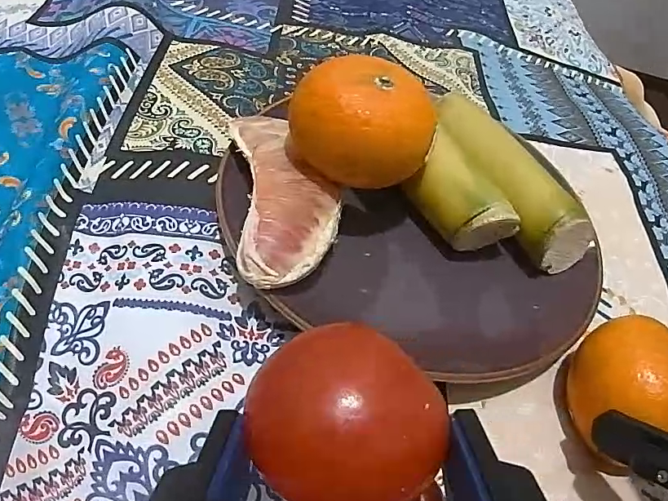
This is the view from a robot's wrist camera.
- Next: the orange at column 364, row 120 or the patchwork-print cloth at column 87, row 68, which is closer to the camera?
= orange
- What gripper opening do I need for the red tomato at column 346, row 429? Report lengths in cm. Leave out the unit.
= 4.3
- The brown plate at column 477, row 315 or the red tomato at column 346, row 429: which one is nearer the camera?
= red tomato
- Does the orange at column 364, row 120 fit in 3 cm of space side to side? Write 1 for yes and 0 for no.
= 0
